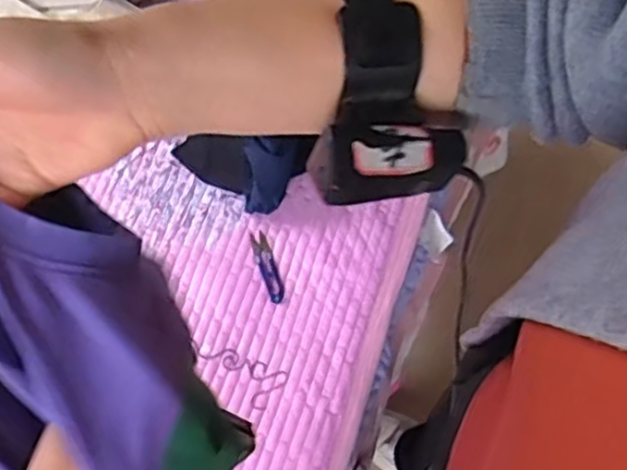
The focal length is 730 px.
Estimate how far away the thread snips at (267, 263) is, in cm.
94.9
